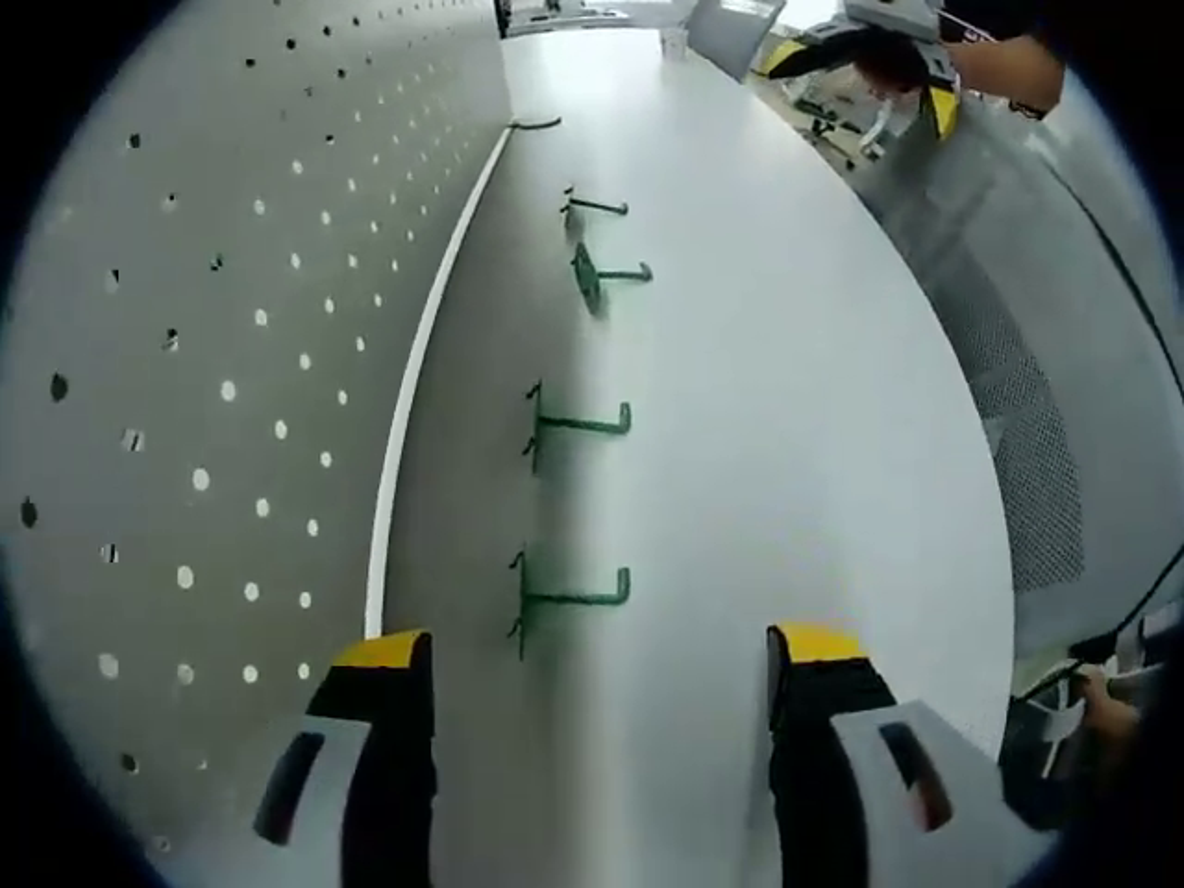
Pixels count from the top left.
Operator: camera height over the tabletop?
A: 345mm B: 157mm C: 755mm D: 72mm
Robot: B: 157mm
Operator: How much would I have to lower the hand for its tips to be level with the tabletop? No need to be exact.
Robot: 23mm.
